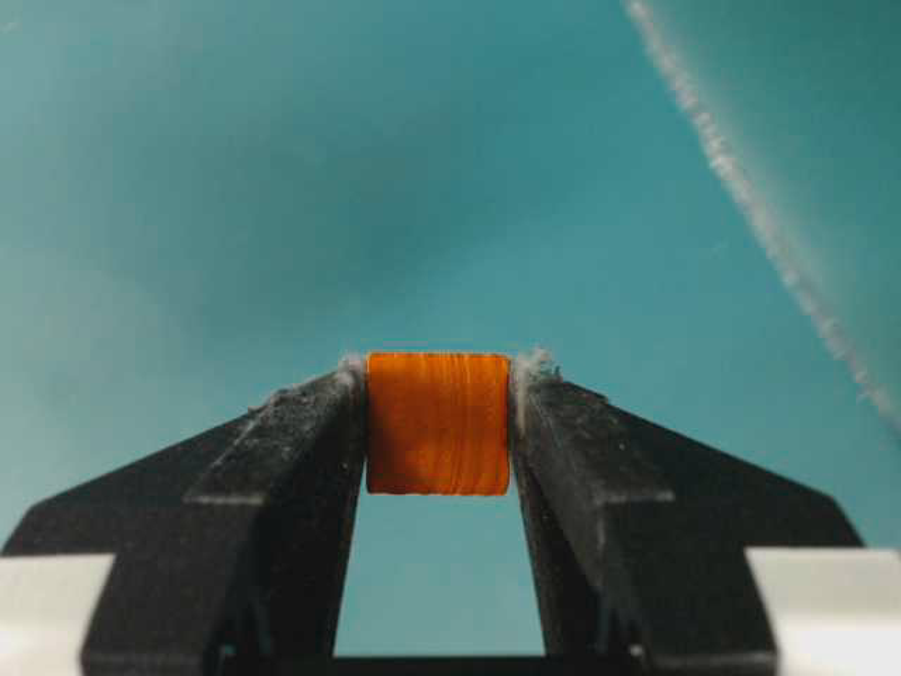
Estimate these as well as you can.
Is the orange block's width under 10 mm?
=> nope
What depth would a depth sensor at the camera report for the orange block?
=> ~140 mm
